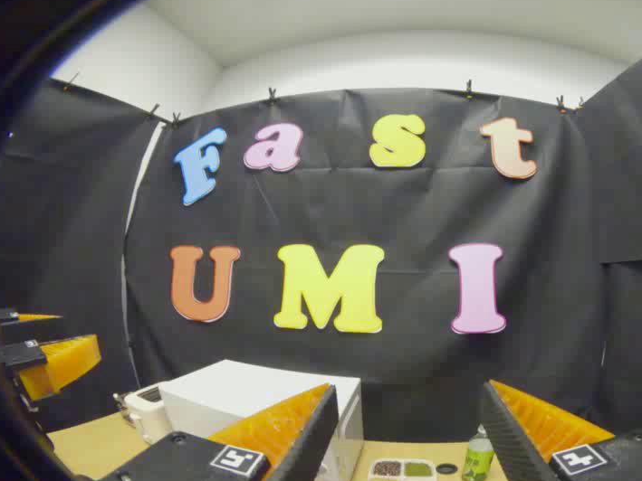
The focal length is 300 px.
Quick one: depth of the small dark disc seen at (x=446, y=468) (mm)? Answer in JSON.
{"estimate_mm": 426}

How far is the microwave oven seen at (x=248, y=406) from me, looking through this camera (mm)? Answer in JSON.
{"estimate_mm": 477}

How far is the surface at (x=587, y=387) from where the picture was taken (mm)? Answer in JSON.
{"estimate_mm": 502}

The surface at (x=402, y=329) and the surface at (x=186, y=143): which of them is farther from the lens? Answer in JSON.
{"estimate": "surface at (x=186, y=143)"}

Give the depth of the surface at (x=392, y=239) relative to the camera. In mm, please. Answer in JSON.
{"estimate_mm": 863}

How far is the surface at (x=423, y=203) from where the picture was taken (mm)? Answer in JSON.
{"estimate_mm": 853}

